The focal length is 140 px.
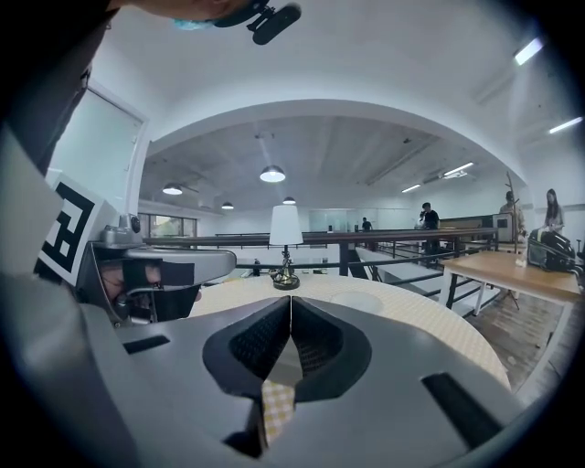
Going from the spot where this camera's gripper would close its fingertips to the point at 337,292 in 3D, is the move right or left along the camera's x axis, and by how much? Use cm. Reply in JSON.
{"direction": "right", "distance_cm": 19.7}

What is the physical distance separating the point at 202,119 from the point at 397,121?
75.77 inches

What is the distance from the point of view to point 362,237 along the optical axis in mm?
916

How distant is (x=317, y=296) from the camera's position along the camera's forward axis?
1.641ft

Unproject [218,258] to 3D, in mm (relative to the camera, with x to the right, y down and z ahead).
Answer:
(-71, 25, 122)

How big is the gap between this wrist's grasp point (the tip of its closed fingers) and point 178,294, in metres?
0.11

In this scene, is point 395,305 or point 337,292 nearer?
point 395,305

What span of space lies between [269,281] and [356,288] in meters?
0.42

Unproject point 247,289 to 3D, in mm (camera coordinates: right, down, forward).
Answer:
(-202, 259, 580)

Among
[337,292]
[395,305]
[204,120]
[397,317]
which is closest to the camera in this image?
[397,317]

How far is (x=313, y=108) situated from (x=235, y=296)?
4.947 feet

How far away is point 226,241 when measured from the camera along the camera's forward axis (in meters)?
1.00

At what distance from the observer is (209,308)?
0.40m

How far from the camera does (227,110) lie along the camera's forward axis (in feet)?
3.10

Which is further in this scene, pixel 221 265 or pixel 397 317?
pixel 397 317

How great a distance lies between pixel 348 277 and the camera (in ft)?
2.30

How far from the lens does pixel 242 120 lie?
3.550 ft

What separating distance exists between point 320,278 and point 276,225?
0.37m

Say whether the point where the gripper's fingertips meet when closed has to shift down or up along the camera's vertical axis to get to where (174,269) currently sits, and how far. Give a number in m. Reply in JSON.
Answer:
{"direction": "up", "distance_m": 0.022}

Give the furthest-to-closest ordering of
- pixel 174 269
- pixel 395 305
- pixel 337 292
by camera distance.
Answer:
pixel 337 292 → pixel 395 305 → pixel 174 269

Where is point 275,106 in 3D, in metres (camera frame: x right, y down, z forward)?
(-0.144, -1.101, 0.959)

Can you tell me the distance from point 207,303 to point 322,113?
1.62m

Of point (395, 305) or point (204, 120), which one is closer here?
point (395, 305)

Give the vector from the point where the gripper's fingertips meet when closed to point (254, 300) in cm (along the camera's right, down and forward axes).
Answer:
(-13.3, 20.2, 36.9)

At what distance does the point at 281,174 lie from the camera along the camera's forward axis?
8.170ft

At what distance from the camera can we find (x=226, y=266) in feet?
0.42

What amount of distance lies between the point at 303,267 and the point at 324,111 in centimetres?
137.5
